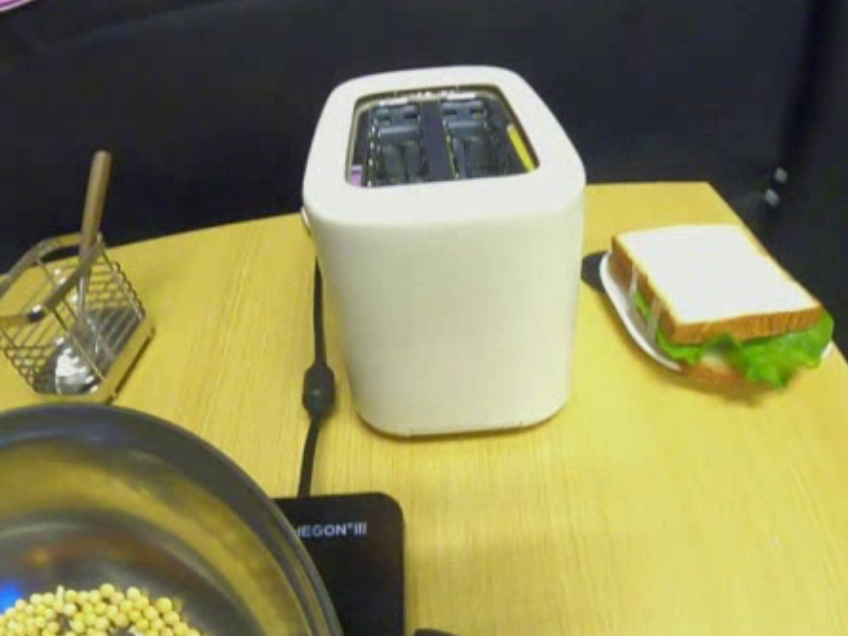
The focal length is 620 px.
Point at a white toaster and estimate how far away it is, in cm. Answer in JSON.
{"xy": [445, 176], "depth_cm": 25.0}
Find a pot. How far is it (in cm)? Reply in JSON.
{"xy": [54, 495], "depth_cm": 23.6}
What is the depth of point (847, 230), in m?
0.601
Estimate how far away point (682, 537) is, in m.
0.278
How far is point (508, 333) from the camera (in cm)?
27.7
